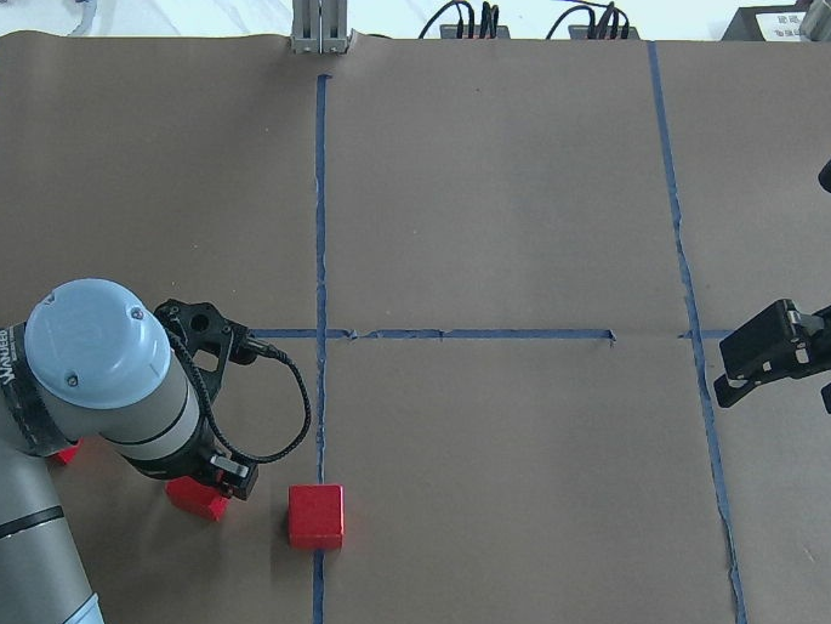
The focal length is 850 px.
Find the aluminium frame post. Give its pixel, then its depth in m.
(319, 26), 0.990 m
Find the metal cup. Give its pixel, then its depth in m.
(827, 20), 1.076 m
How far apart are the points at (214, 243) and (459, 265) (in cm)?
27.1
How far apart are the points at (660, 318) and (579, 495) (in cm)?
22.2
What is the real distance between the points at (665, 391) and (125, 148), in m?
0.659
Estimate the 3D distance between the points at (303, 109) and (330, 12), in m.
0.109
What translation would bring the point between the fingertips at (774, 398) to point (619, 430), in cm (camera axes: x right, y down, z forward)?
-3.9, 2.2, 23.1
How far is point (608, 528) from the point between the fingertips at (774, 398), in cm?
23.6
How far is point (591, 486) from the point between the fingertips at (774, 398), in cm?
23.7
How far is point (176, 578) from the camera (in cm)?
80.5
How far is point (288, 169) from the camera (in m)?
0.975
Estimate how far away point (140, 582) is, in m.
0.802
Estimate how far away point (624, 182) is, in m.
0.972
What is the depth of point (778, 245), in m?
0.939
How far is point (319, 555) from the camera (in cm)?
81.5
